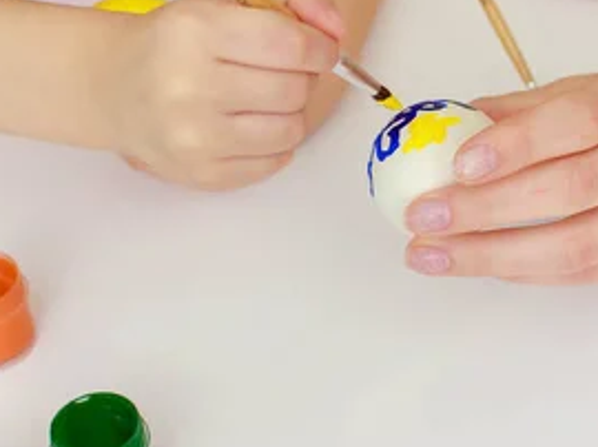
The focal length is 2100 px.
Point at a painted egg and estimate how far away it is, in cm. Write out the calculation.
Position in the image: (419, 153)
Endpoints: (375, 202), (464, 105)
Apparent size = sqrt((464 - 375)^2 + (202 - 105)^2) = 132 px
Actual size ≈ 4.3 cm
Distance from the camera = focal length * actual size / apparent size = 2100 * 4.3 / 132 = 68.4 cm
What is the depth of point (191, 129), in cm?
70.8
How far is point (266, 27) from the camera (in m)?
0.684
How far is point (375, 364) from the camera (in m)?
0.707
